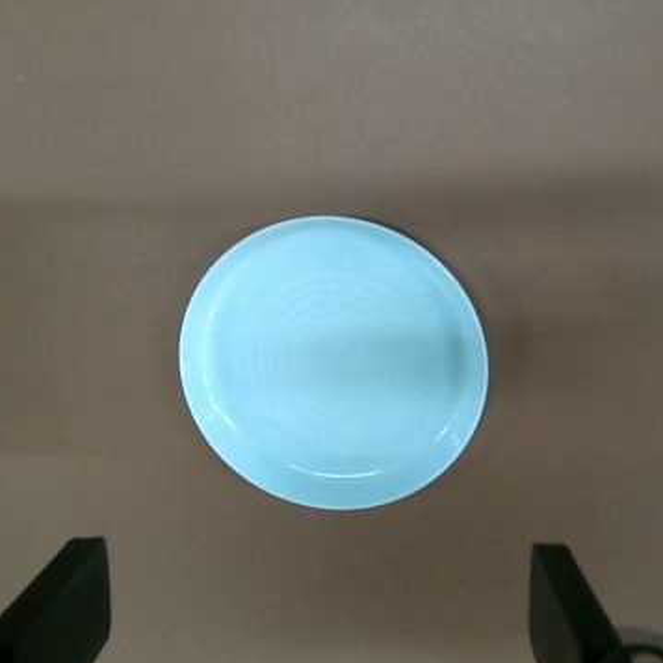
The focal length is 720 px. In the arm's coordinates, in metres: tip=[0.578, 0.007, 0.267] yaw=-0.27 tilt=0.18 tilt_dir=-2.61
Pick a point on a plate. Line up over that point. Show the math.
Plate: at (335, 361)
Where the gripper would land: (407, 294)
Error right in the image: about -0.044 m
Error up in the image: about -0.041 m
Image right, in the arm's axes = (cos(yaw), sin(yaw)) = (cos(-0.27), sin(-0.27)) = (0.964, -0.267)
Image up, in the arm's axes = (-sin(yaw), cos(yaw)) = (0.267, 0.964)
Move = error right * image right + error up * image up = -0.044 * (0.964, -0.267) + (-0.041) * (0.267, 0.964) = (-0.053, -0.028) m
New position = tip + move = (0.578, 0.007) + (-0.053, -0.028) = (0.525, -0.021) m
Distance to move = sqrt((-0.053)^2 + (-0.028)^2) = 0.060 m
Lined up already (within 0.02 m)? 0.060 >= 0.02, so no
